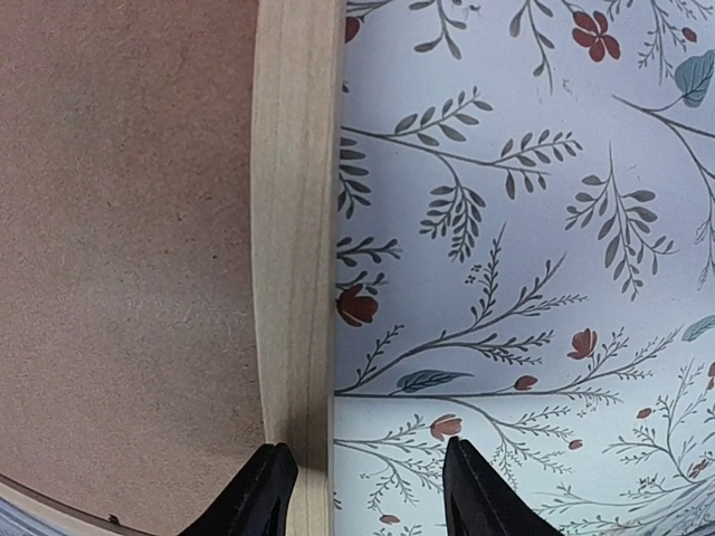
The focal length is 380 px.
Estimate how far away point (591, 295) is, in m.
0.11
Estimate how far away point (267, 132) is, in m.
0.08
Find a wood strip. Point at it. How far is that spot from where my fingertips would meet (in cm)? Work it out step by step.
Where the fingertips would meet: at (364, 460), depth ≈ 9.3 cm
Wood strip: at (298, 39), depth ≈ 7.6 cm
Forward = object depth − fingertip depth = 7.6 − 9.3 = -1.7 cm
Right of the fingertips ≈ -1.5 cm
Down from the fingertips ≈ -10.4 cm
Distance = √(forward² + right² + down²) = √((-1.7)² + (-1.5)² + (-10.4)²) = 10.6 cm
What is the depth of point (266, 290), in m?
0.09
